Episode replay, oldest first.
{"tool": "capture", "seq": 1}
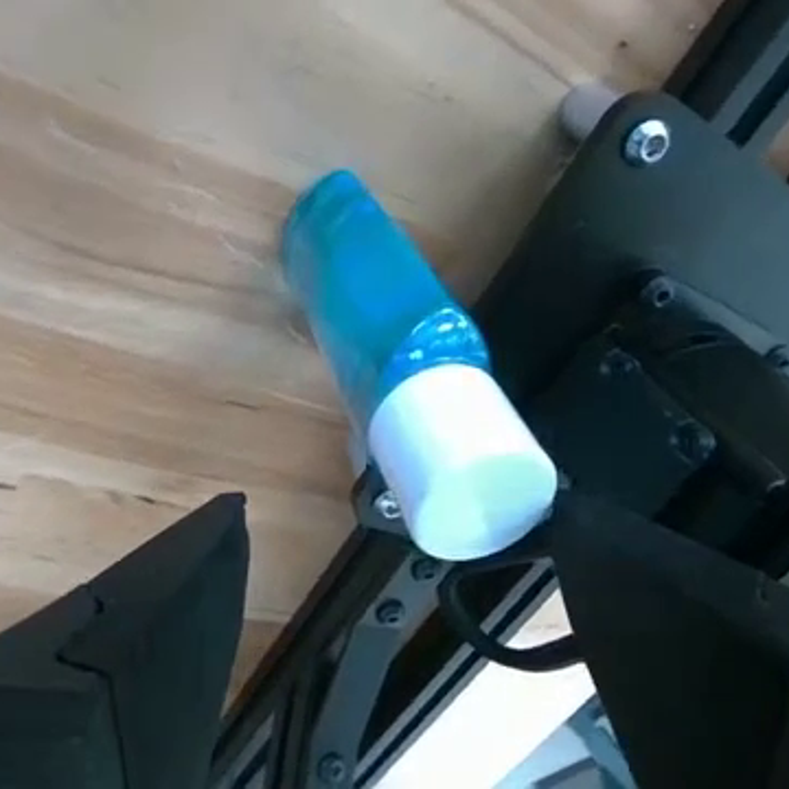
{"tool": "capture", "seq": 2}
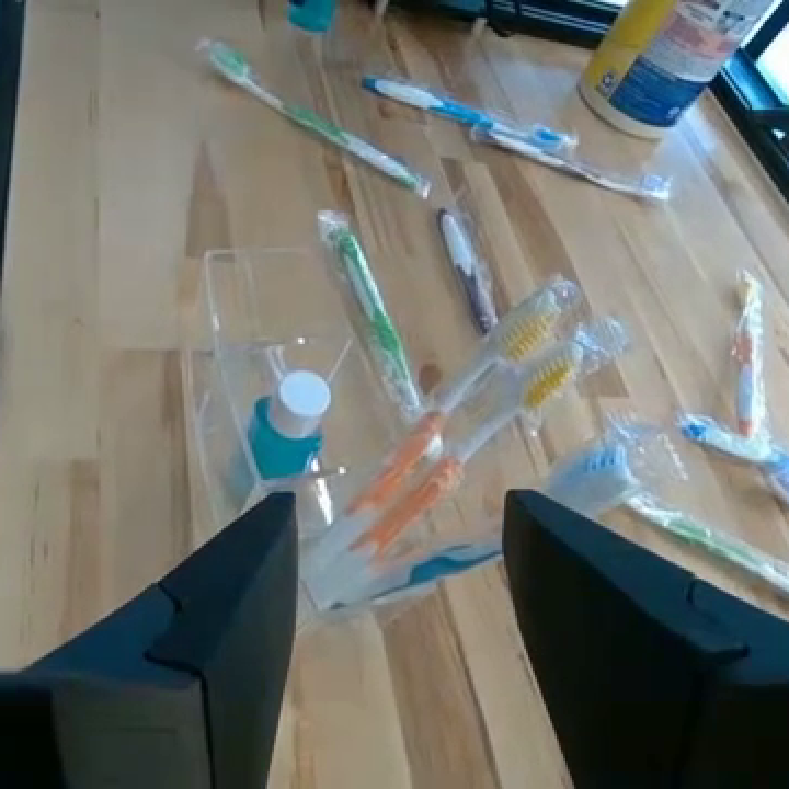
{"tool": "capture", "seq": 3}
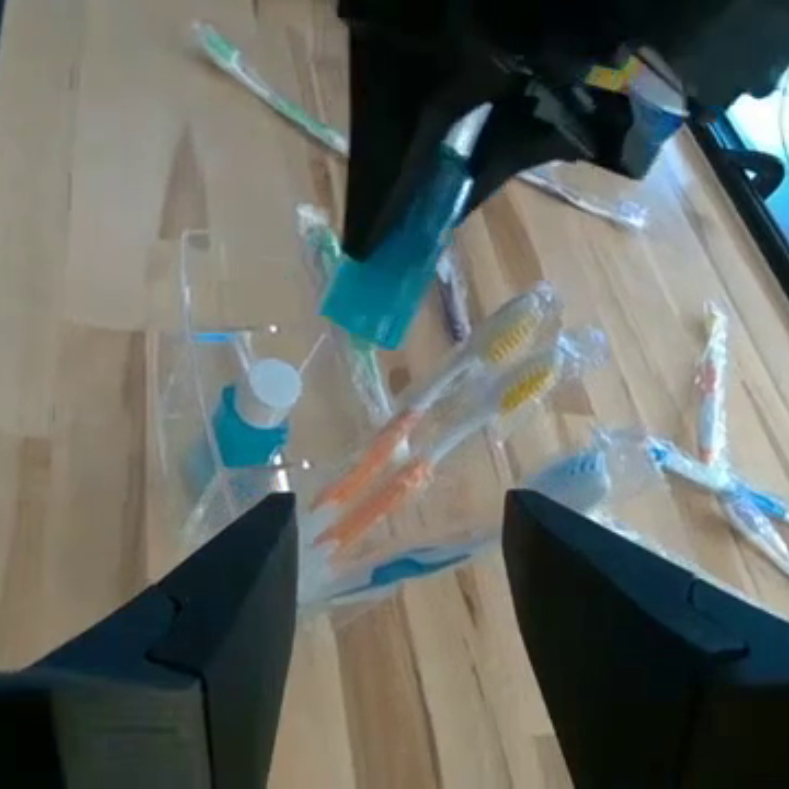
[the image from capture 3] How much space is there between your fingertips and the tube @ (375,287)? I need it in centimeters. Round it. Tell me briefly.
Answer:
Measured at the fingertips, my distance to the tube @ (375,287) is 15 cm.
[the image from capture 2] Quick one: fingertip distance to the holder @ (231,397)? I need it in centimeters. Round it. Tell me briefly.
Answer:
The distance from the fingertips to the holder @ (231,397) is 30 cm.
